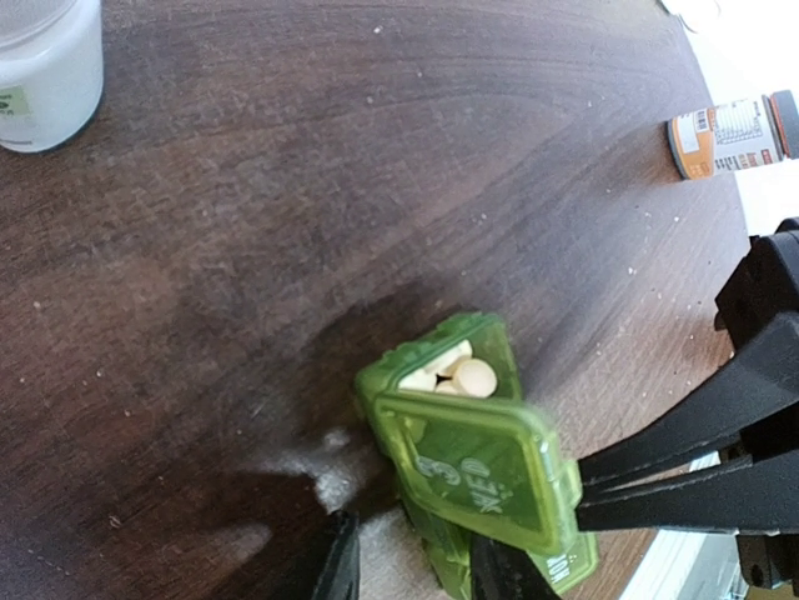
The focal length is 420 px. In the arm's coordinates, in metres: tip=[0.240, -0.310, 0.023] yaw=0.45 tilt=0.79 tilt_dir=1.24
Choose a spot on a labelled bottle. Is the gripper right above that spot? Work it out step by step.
Labelled bottle: pixel (744, 134)
Where the gripper would land: (379, 510)
Error right in the image ≈ 0.248 m
Error up in the image ≈ 0.191 m
Image right, in the arm's axes = (cos(yaw), sin(yaw)) = (cos(0.45), sin(0.45)) = (0.900, 0.435)
Image up, in the arm's axes = (-sin(yaw), cos(yaw)) = (-0.435, 0.900)
Move = error right * image right + error up * image up = 0.248 * (0.900, 0.435) + 0.191 * (-0.435, 0.900) = (0.140, 0.280) m
Target = tip + move = (0.240, -0.310) + (0.140, 0.280) = (0.380, -0.030) m
Length of the move = sqrt(0.140^2 + 0.280^2) = 0.313 m
Lined up (within 0.02 m)? 0.313 >= 0.02, so no
